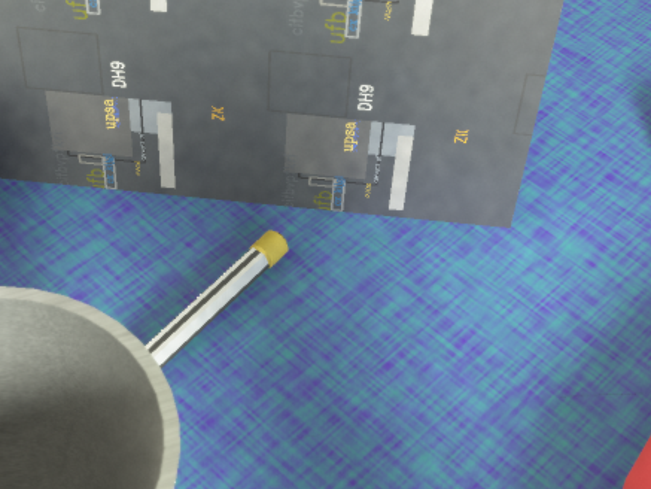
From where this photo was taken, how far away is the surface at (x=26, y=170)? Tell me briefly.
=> Somewhere near 39.7 cm.
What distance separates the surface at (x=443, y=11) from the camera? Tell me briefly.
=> Roughly 33.7 cm from the viewpoint.
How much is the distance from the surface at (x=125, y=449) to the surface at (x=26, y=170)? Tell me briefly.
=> Around 14.2 cm.
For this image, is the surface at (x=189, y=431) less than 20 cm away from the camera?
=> No.
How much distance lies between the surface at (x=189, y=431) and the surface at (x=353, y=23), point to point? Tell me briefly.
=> Roughly 11.5 cm in a straight line.
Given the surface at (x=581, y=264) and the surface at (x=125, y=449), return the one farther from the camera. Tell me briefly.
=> The surface at (x=581, y=264) is further.
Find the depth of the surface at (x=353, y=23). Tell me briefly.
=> Depth: 34.3 cm.
